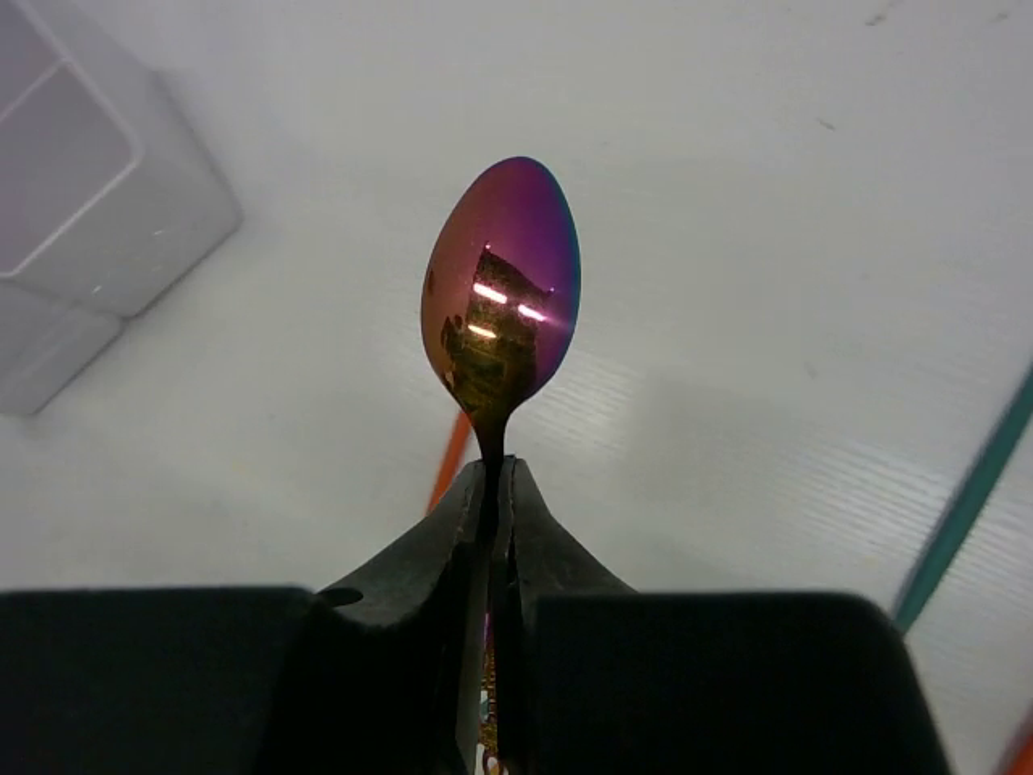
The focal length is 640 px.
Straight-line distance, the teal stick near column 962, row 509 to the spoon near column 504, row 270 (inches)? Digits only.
8.2
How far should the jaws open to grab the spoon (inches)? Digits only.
1.3
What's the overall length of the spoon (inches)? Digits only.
2.3
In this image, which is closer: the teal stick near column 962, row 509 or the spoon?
spoon
